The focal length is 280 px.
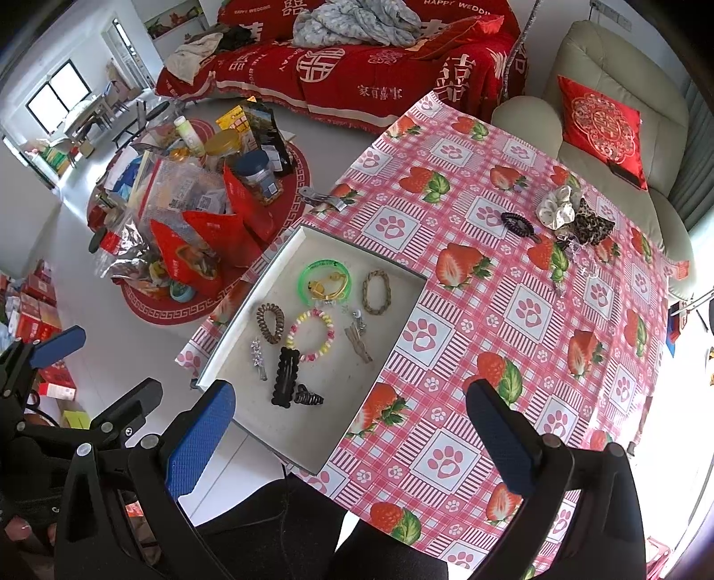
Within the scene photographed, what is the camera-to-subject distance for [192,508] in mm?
762

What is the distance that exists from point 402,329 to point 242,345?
0.758ft

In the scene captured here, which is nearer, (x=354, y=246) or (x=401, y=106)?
(x=354, y=246)

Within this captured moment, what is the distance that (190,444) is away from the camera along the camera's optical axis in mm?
70

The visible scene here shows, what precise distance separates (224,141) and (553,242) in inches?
32.59

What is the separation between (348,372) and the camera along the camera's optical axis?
1.152 ft

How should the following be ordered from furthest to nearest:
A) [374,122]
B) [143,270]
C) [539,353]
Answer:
1. [374,122]
2. [143,270]
3. [539,353]

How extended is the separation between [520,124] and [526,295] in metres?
0.642

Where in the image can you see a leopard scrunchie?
[591,225]

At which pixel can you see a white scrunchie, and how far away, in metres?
(554, 209), 0.372 metres

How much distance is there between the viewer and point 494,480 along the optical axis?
277 millimetres

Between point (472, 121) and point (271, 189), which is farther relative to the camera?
point (271, 189)

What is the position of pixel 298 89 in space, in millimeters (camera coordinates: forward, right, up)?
(1132, -280, 1170)

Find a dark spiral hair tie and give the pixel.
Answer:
[518, 224]

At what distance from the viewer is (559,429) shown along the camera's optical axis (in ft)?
0.924

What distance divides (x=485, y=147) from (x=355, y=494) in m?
0.683

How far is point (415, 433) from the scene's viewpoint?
0.318m

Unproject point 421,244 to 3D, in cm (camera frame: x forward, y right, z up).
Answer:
(40.6, 11.0, 9.2)

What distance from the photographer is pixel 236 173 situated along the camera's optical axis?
2.009 feet

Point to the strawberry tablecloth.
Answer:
(491, 379)

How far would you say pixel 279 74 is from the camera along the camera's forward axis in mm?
1083
